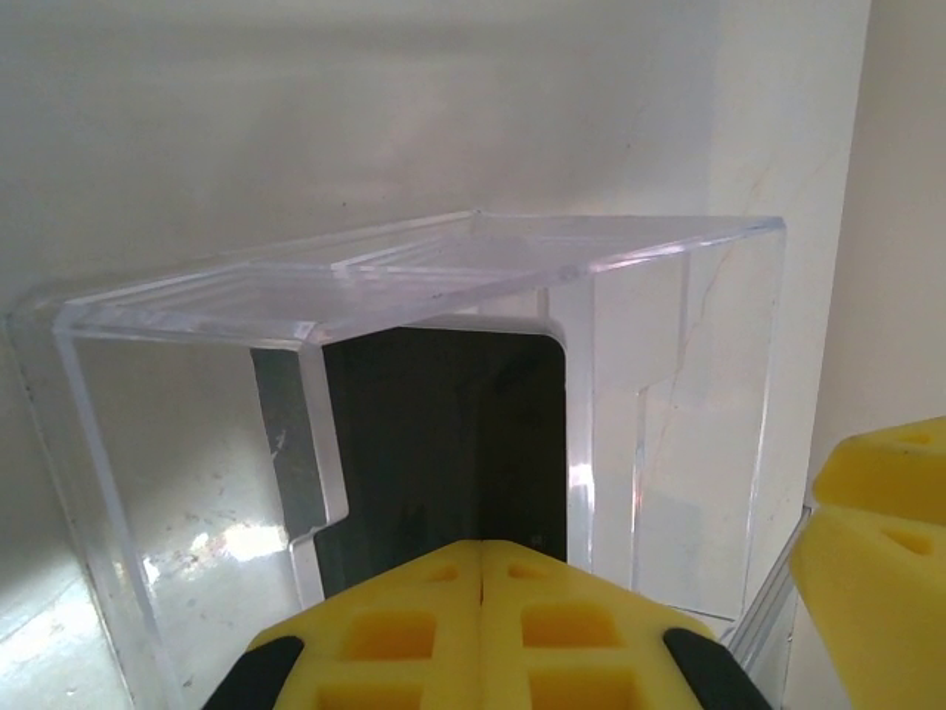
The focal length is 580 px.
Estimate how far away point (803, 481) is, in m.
0.521
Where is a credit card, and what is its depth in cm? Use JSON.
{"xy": [444, 429], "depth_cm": 9.3}
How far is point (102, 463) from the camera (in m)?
0.090
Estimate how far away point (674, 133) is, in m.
0.210
